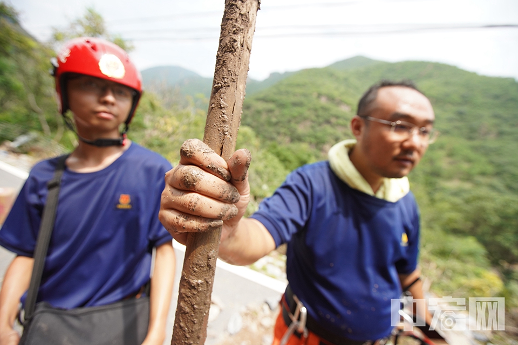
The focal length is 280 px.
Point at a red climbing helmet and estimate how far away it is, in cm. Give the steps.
Position in the image: (96, 66)
Opposite edges: (53, 61), (141, 76)
Span in the image = √((141 − 53)² + (76 − 61)²) = 89 px
Physical span ≈ 21.7 cm
Depth = focal length × physical span / span in the image = 280 × 21.7 / 89 = 68.3 cm
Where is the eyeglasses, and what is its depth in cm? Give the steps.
Position in the image: (407, 130)
Opposite edges: (360, 116), (436, 138)
Span in the image = √((436 − 360)² + (138 − 116)²) = 79 px
Physical span ≈ 19.1 cm
Depth = focal length × physical span / span in the image = 280 × 19.1 / 79 = 67.7 cm
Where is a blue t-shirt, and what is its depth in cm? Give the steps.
Position in the image: (342, 249)
Opposite edges: (294, 171), (391, 328)
Span in the image = √((391 − 294)² + (328 − 171)²) = 185 px
Physical span ≈ 44.0 cm
Depth = focal length × physical span / span in the image = 280 × 44.0 / 185 = 66.6 cm
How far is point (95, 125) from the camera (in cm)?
63.6
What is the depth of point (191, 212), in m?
0.352
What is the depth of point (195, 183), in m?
0.346
